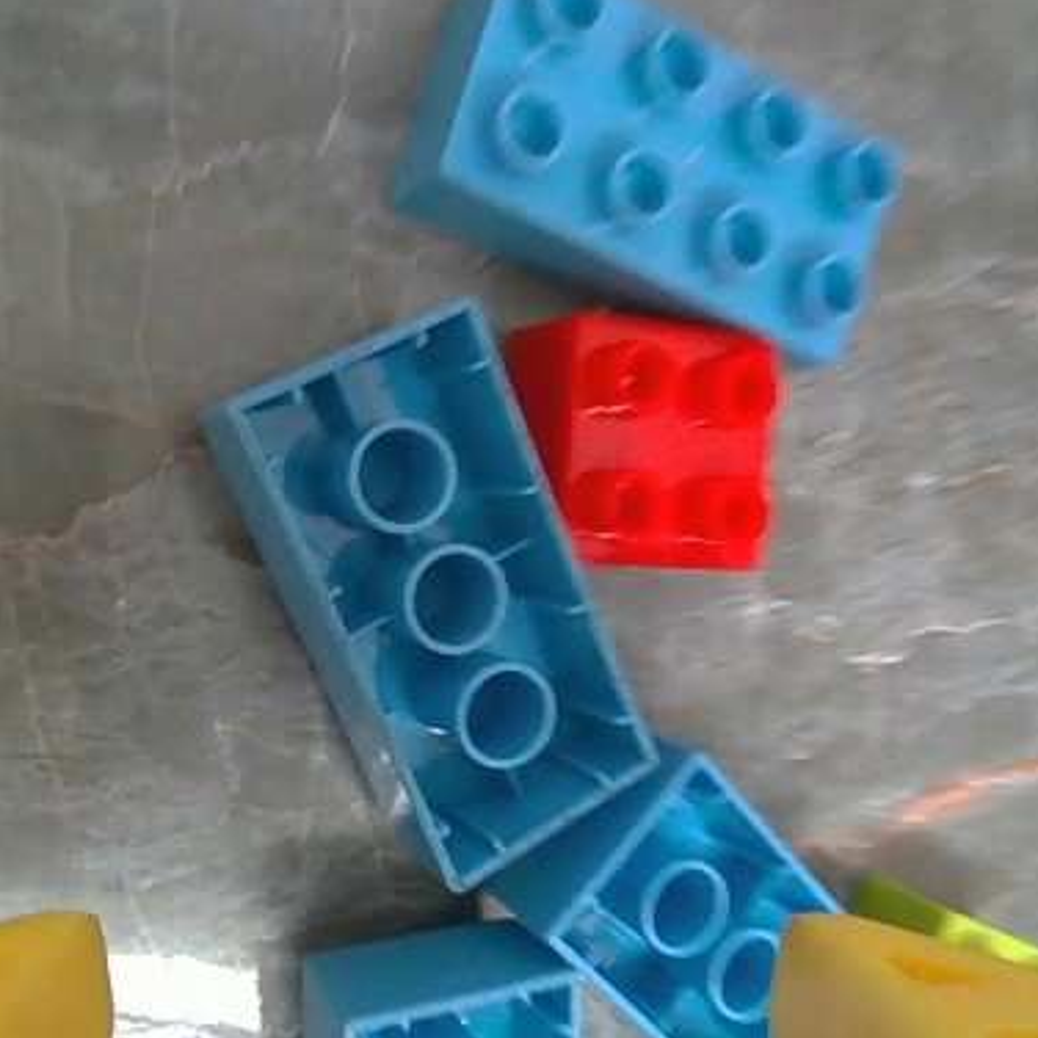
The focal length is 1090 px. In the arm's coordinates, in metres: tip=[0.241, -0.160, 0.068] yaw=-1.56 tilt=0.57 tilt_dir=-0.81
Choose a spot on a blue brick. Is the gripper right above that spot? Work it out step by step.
Blue brick: at (379, 465)
Going straight down, the gripper lands at: (264, 798)
Gap right in the picture ≈ 0.009 m
Gap up in the picture ≈ 0.044 m
Picture right, in the arm's axes = (cos(yaw), sin(yaw)) = (cos(-1.56), sin(-1.56)) = (0.011, -1.000)
Picture up, in the arm's axes = (-sin(yaw), cos(yaw)) = (1.000, 0.011)
Move = gap right · picture right + gap up · picture up = 0.009 · (0.011, -1.000) + 0.044 · (1.000, 0.011) = (0.044, -0.009) m
New position = tip + move = (0.241, -0.160) + (0.044, -0.009) = (0.285, -0.169) m
Length of the move = √(0.044² + (-0.009)²) = 0.045 m
Lined up (within 0.02 m)? 0.045 ≥ 0.02, so no
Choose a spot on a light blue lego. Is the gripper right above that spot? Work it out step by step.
Light blue lego: at (594, 139)
Going straight down, the gripper lands at: (264, 798)
Gap right in the picture ≈ 0.038 m
Gap up in the picture ≈ 0.084 m
Picture right, in the arm's axes = (cos(yaw), sin(yaw)) = (cos(-1.56), sin(-1.56)) = (0.011, -1.000)
Picture up, in the arm's axes = (-sin(yaw), cos(yaw)) = (1.000, 0.011)
Move = gap right · picture right + gap up · picture up = 0.038 · (0.011, -1.000) + 0.084 · (1.000, 0.011) = (0.084, -0.037) m
New position = tip + move = (0.241, -0.160) + (0.084, -0.037) = (0.325, -0.197) m
Length of the move = √(0.084² + (-0.037)²) = 0.092 m
Lined up (within 0.02 m)? 0.092 ≥ 0.02, so no
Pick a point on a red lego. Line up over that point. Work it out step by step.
Red lego: at (644, 409)
Going straight down, the gripper lands at: (264, 798)
Gap right in the picture ≈ 0.044 m
Gap up in the picture ≈ 0.051 m
Picture right, in the arm's axes = (cos(yaw), sin(yaw)) = (cos(-1.56), sin(-1.56)) = (0.011, -1.000)
Picture up, in the arm's axes = (-sin(yaw), cos(yaw)) = (1.000, 0.011)
Move = gap right · picture right + gap up · picture up = 0.044 · (0.011, -1.000) + 0.051 · (1.000, 0.011) = (0.051, -0.043) m
New position = tip + move = (0.241, -0.160) + (0.051, -0.043) = (0.292, -0.203) m
Length of the move = √(0.051² + (-0.043)²) = 0.067 m
Lined up before moving (within 0.02 m)? 0.067 ≥ 0.02, so no
